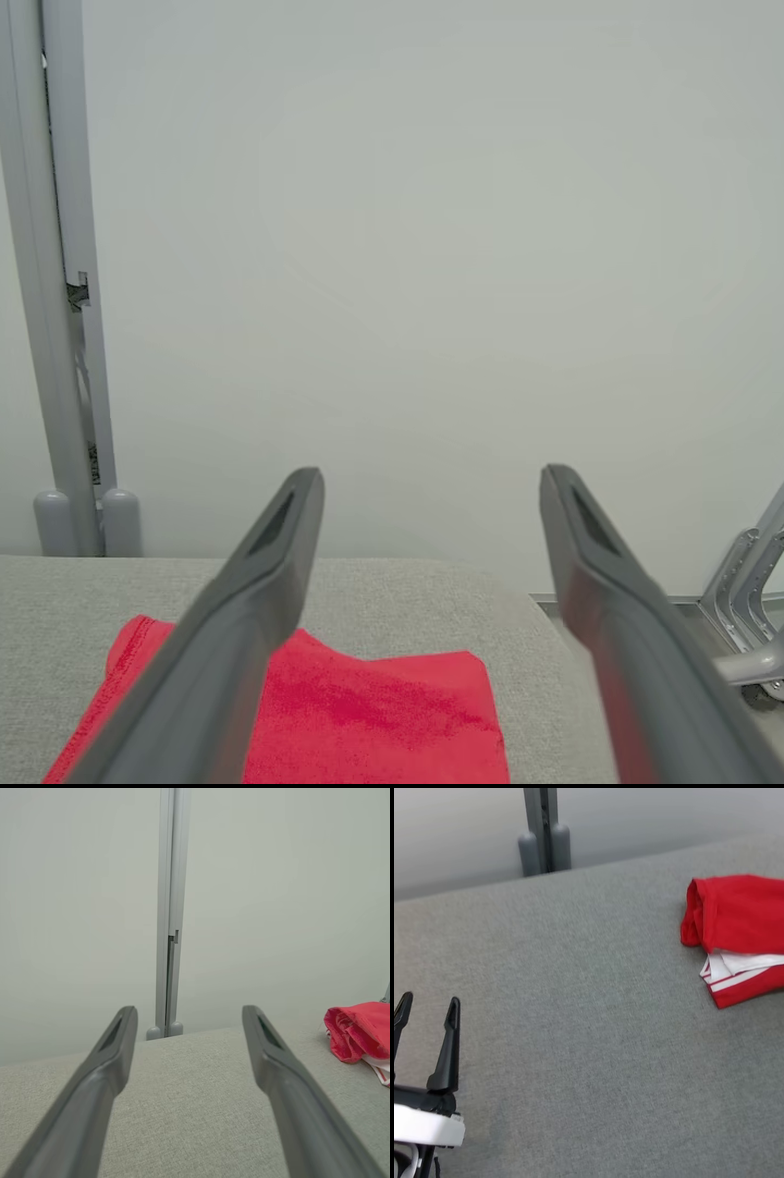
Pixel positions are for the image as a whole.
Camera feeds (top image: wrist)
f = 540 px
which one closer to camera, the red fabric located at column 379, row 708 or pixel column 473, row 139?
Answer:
red fabric located at column 379, row 708
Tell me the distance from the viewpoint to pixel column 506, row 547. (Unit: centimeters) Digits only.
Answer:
78.2
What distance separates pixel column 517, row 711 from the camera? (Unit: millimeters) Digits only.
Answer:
337
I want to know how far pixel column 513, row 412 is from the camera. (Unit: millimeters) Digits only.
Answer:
699
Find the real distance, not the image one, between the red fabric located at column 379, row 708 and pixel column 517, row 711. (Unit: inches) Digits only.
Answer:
4.0
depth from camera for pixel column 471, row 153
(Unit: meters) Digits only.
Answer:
0.534
